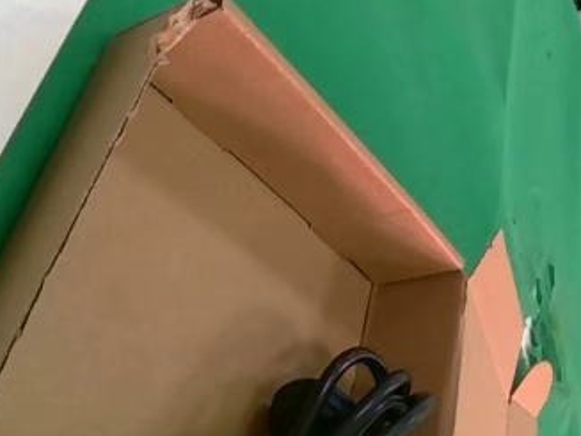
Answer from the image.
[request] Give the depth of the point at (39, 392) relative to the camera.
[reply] 20.8 cm.
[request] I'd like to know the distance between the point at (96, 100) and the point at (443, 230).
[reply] 25.5 cm.
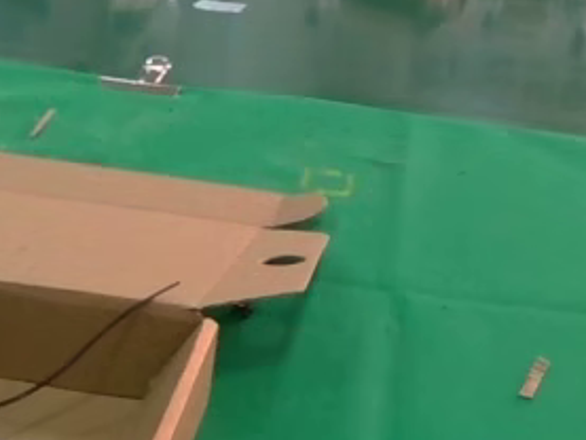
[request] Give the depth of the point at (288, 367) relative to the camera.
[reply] 45.1 cm.
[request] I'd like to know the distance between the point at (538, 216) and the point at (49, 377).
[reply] 35.2 cm.
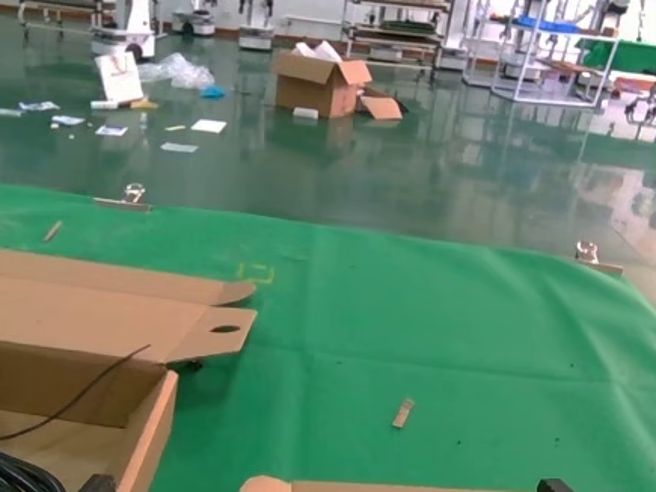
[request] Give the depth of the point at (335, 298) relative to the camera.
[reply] 59.9 cm.
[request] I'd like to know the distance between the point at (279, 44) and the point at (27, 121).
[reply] 351.4 cm.
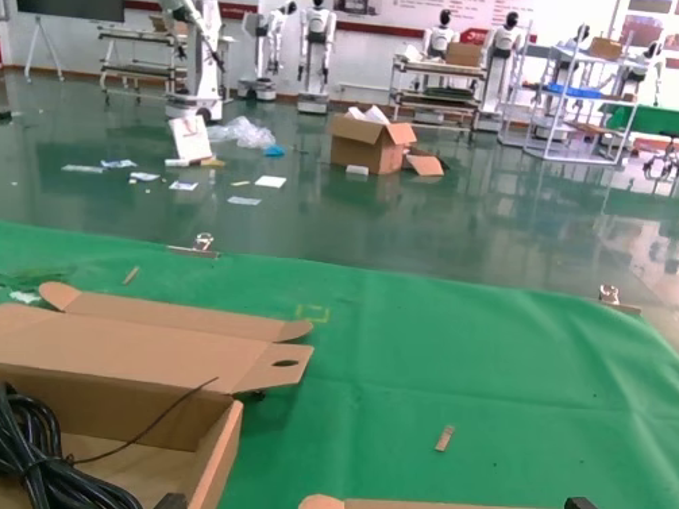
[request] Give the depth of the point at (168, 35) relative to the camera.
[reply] 626.5 cm.
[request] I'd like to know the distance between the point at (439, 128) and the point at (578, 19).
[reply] 183.0 cm.
